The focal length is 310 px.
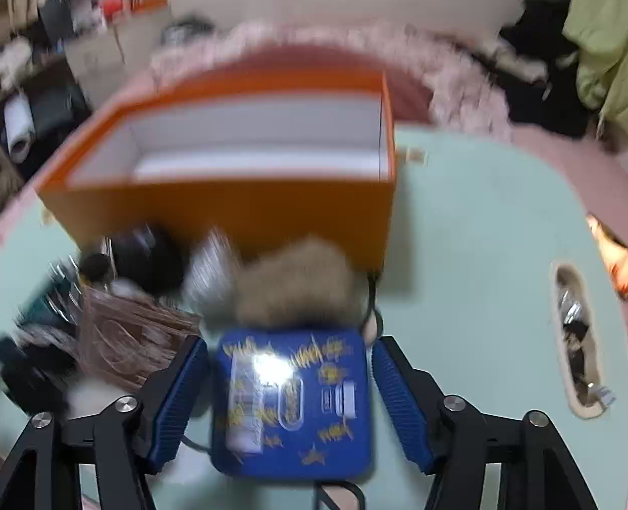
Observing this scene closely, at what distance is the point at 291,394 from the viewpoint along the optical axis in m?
0.114

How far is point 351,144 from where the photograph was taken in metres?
0.258

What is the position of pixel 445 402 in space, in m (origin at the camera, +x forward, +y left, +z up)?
(0.070, -0.035, -0.038)

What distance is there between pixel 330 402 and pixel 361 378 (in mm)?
16

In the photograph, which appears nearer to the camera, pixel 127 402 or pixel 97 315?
pixel 127 402

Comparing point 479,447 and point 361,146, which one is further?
point 361,146

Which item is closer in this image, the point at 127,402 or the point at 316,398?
the point at 127,402

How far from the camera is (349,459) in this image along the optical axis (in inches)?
3.99

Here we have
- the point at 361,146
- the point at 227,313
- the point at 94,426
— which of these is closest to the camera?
the point at 94,426

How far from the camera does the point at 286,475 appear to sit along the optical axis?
0.320ft

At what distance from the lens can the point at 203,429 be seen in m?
0.132

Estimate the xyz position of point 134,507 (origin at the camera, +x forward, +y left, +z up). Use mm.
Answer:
(35, 32, -47)

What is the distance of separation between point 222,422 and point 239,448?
13mm

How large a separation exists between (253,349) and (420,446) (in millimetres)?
81

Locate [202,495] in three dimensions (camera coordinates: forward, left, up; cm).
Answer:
(11.2, 5.3, -11.9)

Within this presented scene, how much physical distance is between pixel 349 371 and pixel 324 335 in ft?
0.061

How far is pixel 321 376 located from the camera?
118mm

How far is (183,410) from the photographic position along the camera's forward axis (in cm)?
7.7

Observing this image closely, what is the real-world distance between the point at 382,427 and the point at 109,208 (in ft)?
0.677

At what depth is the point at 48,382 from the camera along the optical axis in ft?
0.393

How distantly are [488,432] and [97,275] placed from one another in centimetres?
19.1

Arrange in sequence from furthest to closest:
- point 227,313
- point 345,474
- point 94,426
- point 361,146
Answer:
1. point 361,146
2. point 227,313
3. point 345,474
4. point 94,426

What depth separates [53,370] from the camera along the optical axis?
12.4cm
